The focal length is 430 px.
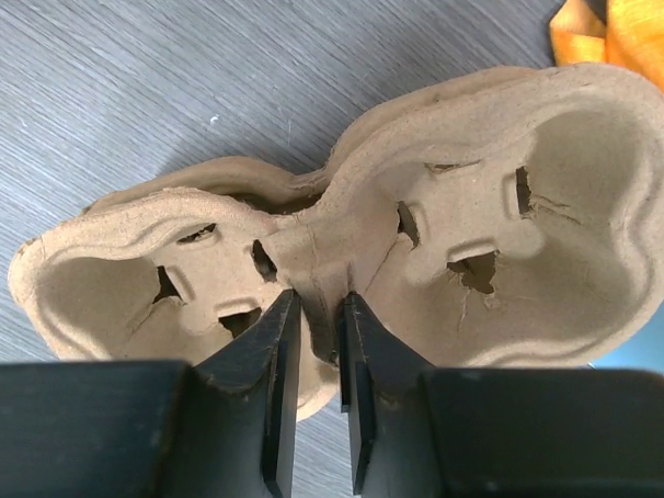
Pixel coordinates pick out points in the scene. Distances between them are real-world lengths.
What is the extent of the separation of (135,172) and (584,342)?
21.1 centimetres

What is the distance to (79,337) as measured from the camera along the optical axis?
154 millimetres

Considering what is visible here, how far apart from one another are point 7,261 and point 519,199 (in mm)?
256

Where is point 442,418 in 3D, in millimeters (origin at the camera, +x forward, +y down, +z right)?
(34, 13, 9)

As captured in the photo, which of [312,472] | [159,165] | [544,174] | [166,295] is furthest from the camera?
[312,472]

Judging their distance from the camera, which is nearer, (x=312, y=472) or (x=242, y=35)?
(x=242, y=35)

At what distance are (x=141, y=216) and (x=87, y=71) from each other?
0.389ft

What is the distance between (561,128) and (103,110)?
0.199 metres

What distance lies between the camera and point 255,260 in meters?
0.178

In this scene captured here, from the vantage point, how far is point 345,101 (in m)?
0.212

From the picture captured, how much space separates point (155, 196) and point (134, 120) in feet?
0.340

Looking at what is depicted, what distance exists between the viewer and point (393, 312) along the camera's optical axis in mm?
165

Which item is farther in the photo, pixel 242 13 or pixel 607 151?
pixel 242 13

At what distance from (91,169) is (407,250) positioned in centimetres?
16.3

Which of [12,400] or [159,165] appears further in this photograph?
[159,165]

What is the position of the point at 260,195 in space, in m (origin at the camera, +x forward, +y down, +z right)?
(0.159, -0.020, -0.027)

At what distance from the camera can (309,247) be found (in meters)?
0.130

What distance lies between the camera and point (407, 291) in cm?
17.0

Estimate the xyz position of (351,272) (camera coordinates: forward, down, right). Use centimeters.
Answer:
(13.5, 0.7, 0.6)

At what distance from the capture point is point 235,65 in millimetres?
203

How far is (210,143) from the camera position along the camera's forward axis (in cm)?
21.4

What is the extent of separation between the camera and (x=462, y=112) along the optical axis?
0.117 metres

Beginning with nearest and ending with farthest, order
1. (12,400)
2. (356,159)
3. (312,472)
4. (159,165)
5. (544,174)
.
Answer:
(12,400) < (356,159) < (544,174) < (159,165) < (312,472)
